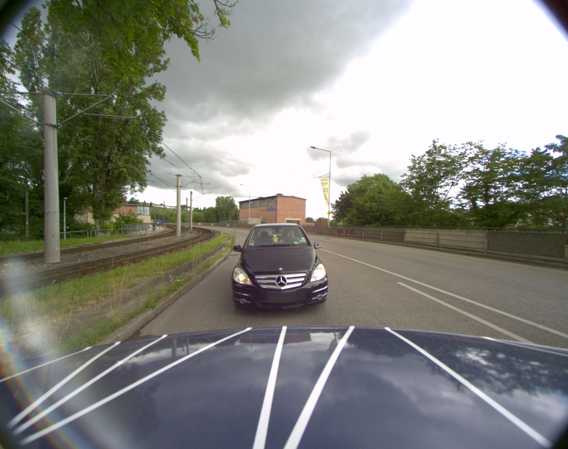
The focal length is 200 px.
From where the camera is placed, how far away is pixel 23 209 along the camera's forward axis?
18041mm

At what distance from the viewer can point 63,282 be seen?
18.1 ft

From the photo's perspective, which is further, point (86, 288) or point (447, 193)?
point (447, 193)

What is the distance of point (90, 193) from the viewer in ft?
67.3

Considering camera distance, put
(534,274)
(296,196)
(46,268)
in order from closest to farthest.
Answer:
(534,274)
(46,268)
(296,196)

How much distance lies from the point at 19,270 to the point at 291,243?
31.8 ft

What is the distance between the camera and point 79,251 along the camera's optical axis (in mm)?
12310

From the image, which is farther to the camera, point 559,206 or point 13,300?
point 559,206

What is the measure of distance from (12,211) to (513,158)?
124 ft

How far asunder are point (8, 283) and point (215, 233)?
76.9ft

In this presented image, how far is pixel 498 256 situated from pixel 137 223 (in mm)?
37703

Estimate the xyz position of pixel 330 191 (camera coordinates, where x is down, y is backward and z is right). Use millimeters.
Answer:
(-4416, -24689, 5611)

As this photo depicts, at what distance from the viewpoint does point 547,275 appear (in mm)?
5757

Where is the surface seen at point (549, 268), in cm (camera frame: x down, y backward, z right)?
(126, -599, 793)

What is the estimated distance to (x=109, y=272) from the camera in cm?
666

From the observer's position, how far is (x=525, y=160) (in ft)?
41.8

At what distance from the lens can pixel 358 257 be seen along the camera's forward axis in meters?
9.34

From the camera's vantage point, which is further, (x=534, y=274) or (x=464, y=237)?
(x=464, y=237)

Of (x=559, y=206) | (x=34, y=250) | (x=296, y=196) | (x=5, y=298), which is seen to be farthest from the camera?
(x=296, y=196)

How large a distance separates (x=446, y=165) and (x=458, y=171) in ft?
3.72

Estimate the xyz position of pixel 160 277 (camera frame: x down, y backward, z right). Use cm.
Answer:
(131, -523, -326)

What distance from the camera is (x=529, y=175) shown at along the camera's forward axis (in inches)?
488

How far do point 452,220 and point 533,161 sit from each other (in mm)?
6504
